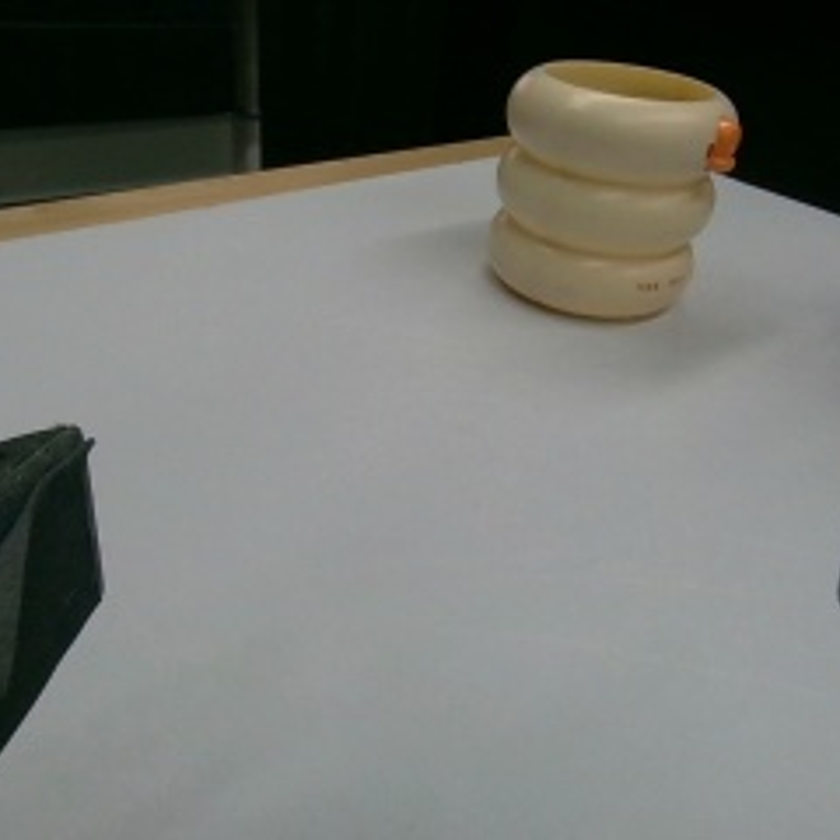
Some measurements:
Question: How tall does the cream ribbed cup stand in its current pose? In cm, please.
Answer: It's 10.1 cm tall.

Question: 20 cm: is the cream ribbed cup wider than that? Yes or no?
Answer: no

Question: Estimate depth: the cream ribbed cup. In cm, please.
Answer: Roughly 32.6 cm.

